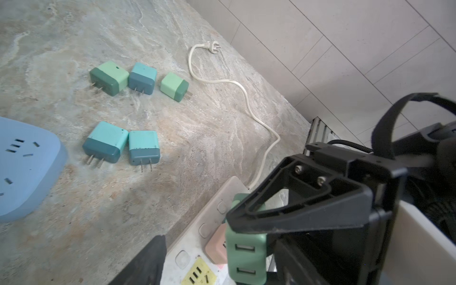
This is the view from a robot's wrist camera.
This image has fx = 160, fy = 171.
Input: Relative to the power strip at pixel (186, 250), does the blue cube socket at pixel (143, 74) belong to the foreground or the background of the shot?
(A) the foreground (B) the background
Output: B
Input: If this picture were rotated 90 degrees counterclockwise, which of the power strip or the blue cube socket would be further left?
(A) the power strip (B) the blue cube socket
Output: B
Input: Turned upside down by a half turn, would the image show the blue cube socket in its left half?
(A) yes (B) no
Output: B
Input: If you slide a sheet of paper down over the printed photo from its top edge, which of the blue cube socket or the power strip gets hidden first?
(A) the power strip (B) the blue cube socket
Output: B
